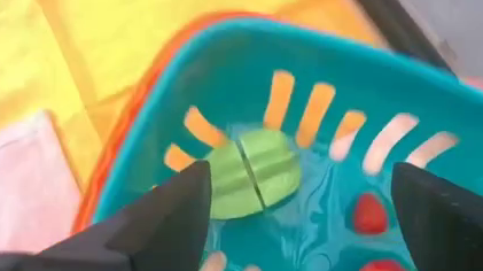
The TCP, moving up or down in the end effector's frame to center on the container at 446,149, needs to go 43 mm down.
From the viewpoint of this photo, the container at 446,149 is 239 mm away.
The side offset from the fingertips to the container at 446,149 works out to 109 mm right.
